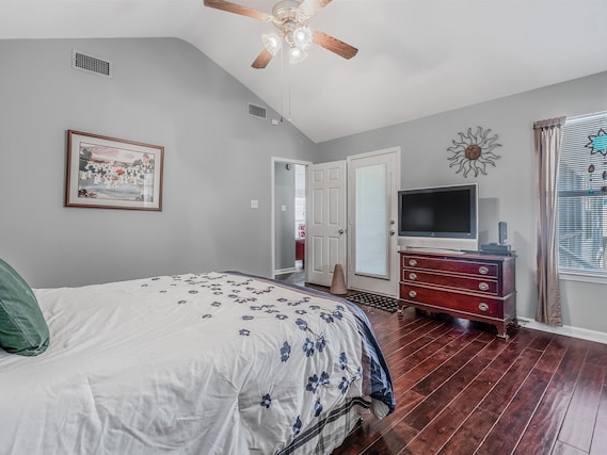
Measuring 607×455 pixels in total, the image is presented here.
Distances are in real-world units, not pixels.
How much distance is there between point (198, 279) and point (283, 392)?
4.52 ft

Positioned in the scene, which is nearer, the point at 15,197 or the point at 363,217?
the point at 15,197

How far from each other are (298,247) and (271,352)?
21.0 ft

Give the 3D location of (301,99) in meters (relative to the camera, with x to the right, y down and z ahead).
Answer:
(-0.03, -1.82, 4.37)

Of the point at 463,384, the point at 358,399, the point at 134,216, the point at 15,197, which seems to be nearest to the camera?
the point at 358,399

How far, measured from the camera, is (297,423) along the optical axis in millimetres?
1232

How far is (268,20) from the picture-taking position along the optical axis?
231 centimetres

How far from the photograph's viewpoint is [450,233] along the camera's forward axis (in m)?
3.38

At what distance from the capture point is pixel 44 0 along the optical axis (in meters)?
2.35

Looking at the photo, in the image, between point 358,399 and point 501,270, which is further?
point 501,270

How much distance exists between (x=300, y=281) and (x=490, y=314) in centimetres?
317

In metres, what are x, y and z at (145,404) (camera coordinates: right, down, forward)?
(-0.47, 0.53, 0.93)

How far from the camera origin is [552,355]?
8.26ft

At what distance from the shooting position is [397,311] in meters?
3.69

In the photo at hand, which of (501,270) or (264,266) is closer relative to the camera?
(501,270)

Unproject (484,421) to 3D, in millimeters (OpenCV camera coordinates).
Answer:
(1010, 1081, 1689)

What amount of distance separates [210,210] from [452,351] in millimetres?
3136

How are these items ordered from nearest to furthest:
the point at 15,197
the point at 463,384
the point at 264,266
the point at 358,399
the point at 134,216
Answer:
1. the point at 358,399
2. the point at 463,384
3. the point at 15,197
4. the point at 134,216
5. the point at 264,266

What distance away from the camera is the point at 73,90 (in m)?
3.04

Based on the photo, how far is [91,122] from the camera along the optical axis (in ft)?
10.3

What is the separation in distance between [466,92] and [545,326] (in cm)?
262

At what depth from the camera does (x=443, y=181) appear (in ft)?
12.5

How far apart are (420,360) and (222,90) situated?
12.9 feet
